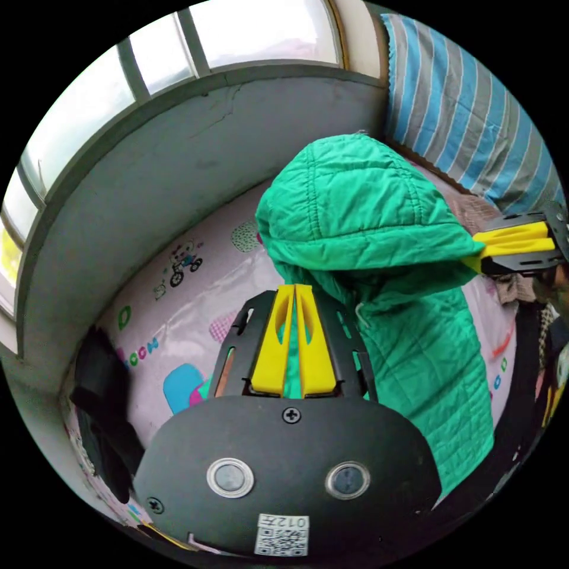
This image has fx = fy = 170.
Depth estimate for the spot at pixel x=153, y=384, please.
Close to 27 centimetres.
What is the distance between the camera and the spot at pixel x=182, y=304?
Looks like 34 centimetres.
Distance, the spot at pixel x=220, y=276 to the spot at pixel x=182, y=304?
I get 11 centimetres.
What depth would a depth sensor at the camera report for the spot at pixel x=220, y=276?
It's roughly 36 centimetres from the lens.
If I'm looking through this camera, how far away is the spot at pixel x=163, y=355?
Depth: 29 centimetres.
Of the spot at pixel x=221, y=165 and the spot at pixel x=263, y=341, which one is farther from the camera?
The spot at pixel x=221, y=165 is the more distant one.
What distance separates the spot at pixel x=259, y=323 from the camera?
It's about 9 centimetres away.
